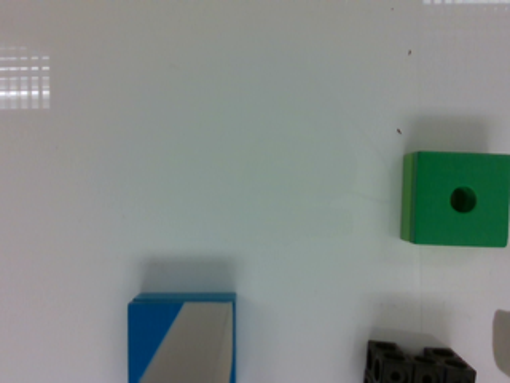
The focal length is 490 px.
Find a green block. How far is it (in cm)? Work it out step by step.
Position in the image: (456, 193)
Edges: (453, 245), (457, 154)
Size in pixels = sqrt((457 - 453)^2 + (245 - 154)^2) = 91 px
Physical size: about 5.8 cm
Distance from the camera = focal length * physical size / size in pixels = 490 * 5.8 / 91 = 31.2 cm
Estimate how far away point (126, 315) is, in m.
0.340
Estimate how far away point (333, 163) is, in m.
0.340
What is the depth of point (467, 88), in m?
0.340
